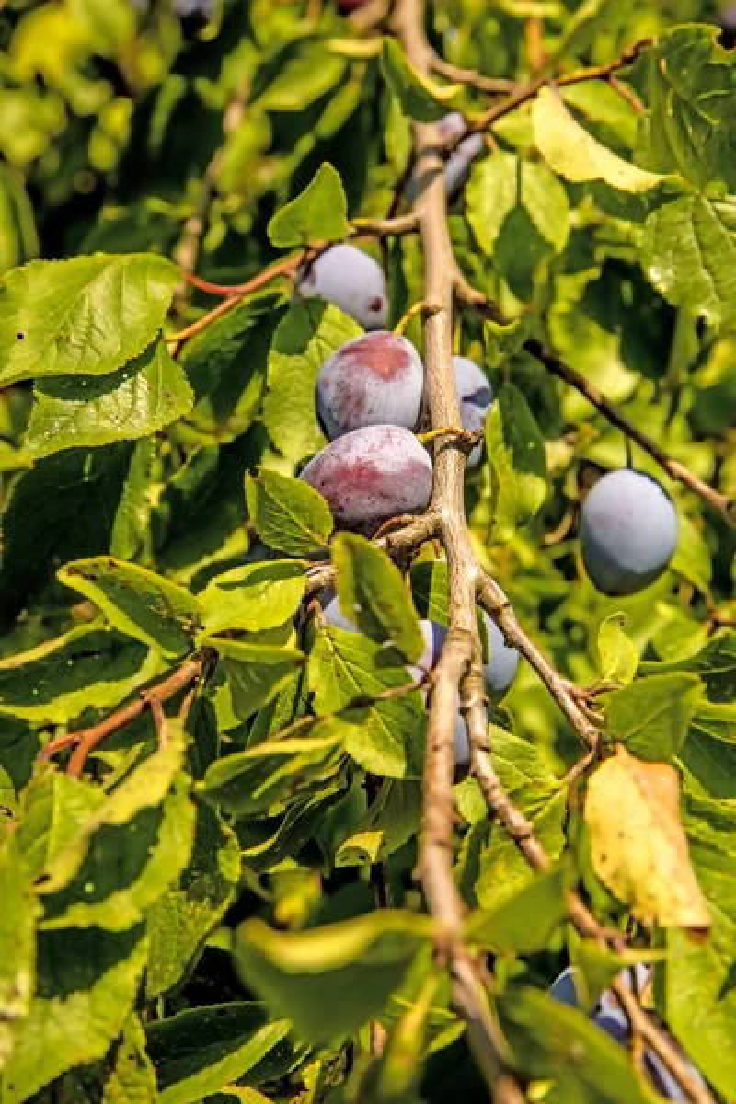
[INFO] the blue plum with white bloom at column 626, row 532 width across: 3.0 centimetres
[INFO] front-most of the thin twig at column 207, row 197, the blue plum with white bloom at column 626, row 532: the blue plum with white bloom
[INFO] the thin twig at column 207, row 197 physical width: 0.6 centimetres
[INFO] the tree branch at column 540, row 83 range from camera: 59.7 centimetres
